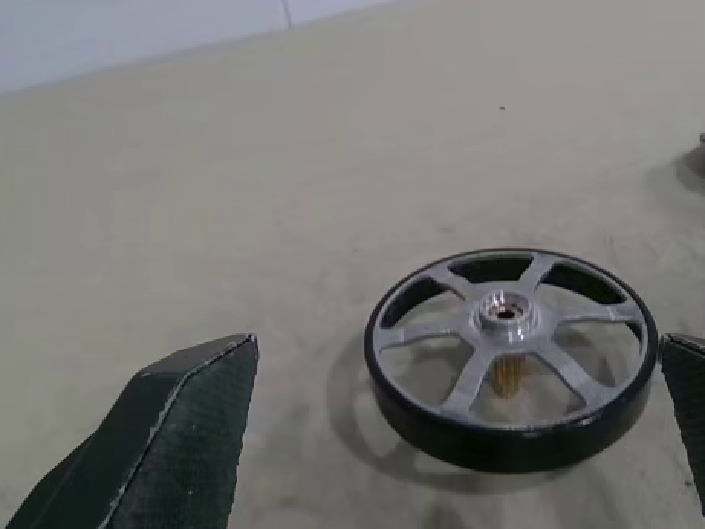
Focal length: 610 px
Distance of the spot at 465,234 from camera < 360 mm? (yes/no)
yes
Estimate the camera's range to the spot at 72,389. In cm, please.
It's 21.4 cm away.
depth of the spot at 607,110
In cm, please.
34.4 cm, roughly.
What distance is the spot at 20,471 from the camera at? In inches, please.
Maybe 7.3 in.
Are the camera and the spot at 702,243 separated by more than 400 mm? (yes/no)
no
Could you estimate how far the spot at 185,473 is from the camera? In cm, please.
7.3 cm from the camera.
